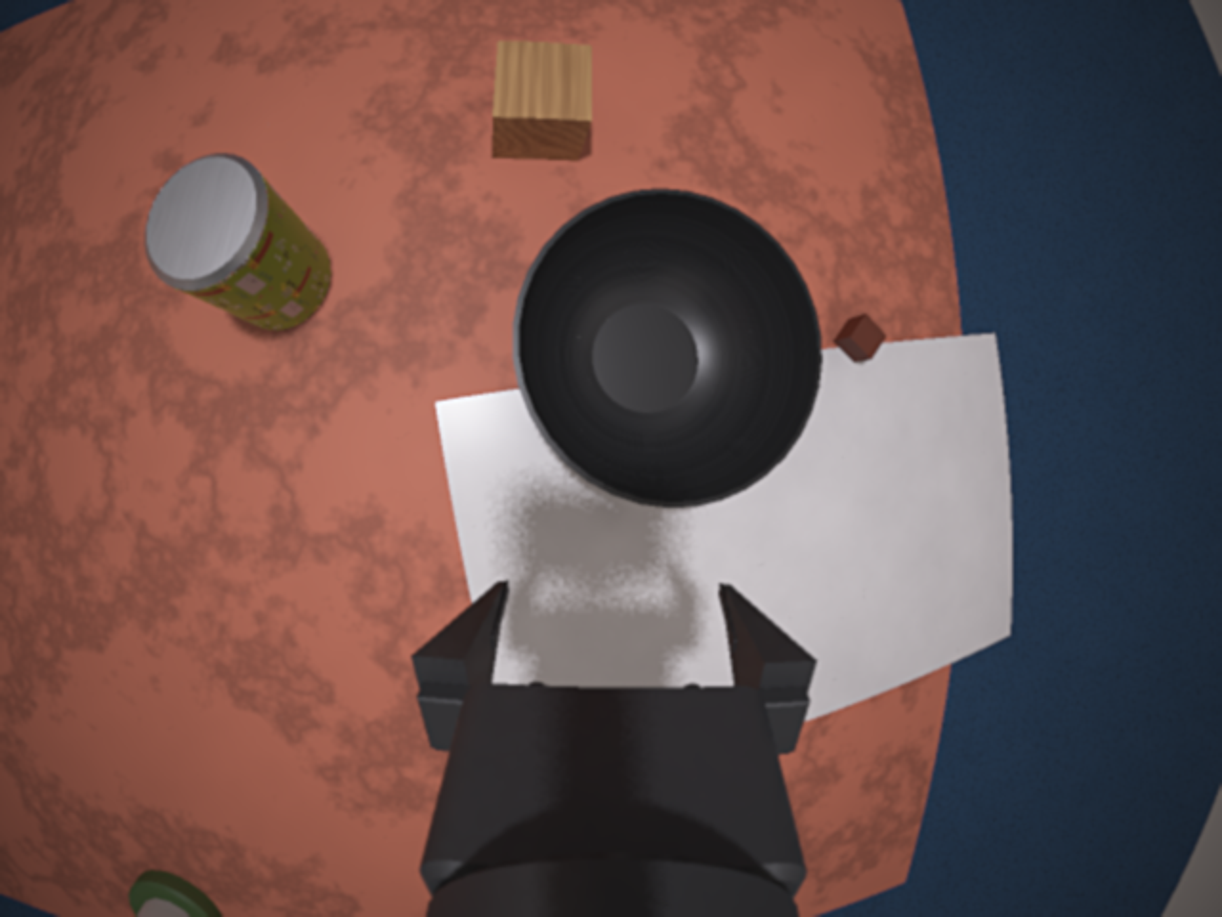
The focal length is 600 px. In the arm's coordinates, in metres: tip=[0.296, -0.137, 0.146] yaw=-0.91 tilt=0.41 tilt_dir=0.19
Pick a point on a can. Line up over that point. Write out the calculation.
Can: at (235, 243)
Going straight down, the gripper lands at: (555, 511)
Gap right in the picture ≈ -0.154 m
Gap up in the picture ≈ 0.127 m
Picture right, in the arm's axes = (cos(yaw), sin(yaw)) = (cos(-0.91), sin(-0.91)) = (0.614, -0.790)
Picture up, in the arm's axes = (-sin(yaw), cos(yaw)) = (0.790, 0.614)
Move = gap right × picture right + gap up × picture up = -0.154 × (0.614, -0.790) + 0.127 × (0.790, 0.614) = (0.006, 0.200) m
Target = tip + move = (0.296, -0.137) + (0.006, 0.200) = (0.302, 0.063) m
Length of the move = √(0.006² + 0.200²) = 0.200 m
Already lined up (within 0.02 m)? 0.200 ≥ 0.02, so no
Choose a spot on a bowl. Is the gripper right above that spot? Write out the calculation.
Bowl: at (667, 348)
Going straight down, the gripper lands at: (555, 511)
Gap right in the picture ≈ 0.068 m
Gap up in the picture ≈ 0.102 m
Picture right, in the arm's axes = (cos(yaw), sin(yaw)) = (cos(-0.91), sin(-0.91)) = (0.614, -0.790)
Picture up, in the arm's axes = (-sin(yaw), cos(yaw)) = (0.790, 0.614)
Move = gap right × picture right + gap up × picture up = 0.068 × (0.614, -0.790) + 0.102 × (0.790, 0.614) = (0.122, 0.009) m
Target = tip + move = (0.296, -0.137) + (0.122, 0.009) = (0.418, -0.128) m
Length of the move = √(0.122² + 0.009²) = 0.122 m
Lined up (within 0.02 m)? 0.122 ≥ 0.02, so no
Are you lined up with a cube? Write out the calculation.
Cube: at (541, 100)
Going straight down, the gripper lands at: (555, 511)
Gap right in the picture ≈ -0.020 m
Gap up in the picture ≈ 0.236 m
Picture right, in the arm's axes = (cos(yaw), sin(yaw)) = (cos(-0.91), sin(-0.91)) = (0.614, -0.790)
Picture up, in the arm's axes = (-sin(yaw), cos(yaw)) = (0.790, 0.614)
Move = gap right × picture right + gap up × picture up = -0.020 × (0.614, -0.790) + 0.236 × (0.790, 0.614) = (0.174, 0.161) m
Target = tip + move = (0.296, -0.137) + (0.174, 0.161) = (0.470, 0.024) m
Length of the move = √(0.174² + 0.161²) = 0.237 m
Lined up (within 0.02 m)? 0.237 ≥ 0.02, so no
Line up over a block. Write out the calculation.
Block: at (860, 339)
Going straight down, the gripper lands at: (555, 511)
Gap right in the picture ≈ 0.199 m
Gap up in the picture ≈ 0.115 m
Picture right, in the arm's axes = (cos(yaw), sin(yaw)) = (cos(-0.91), sin(-0.91)) = (0.614, -0.790)
Picture up, in the arm's axes = (-sin(yaw), cos(yaw)) = (0.790, 0.614)
Move = gap right × picture right + gap up × picture up = 0.199 × (0.614, -0.790) + 0.115 × (0.790, 0.614) = (0.213, -0.087) m
Target = tip + move = (0.296, -0.137) + (0.213, -0.087) = (0.509, -0.224) m
Length of the move = √(0.213² + (-0.087)²) = 0.230 m
Already lined up (within 0.02 m)? 0.230 ≥ 0.02, so no
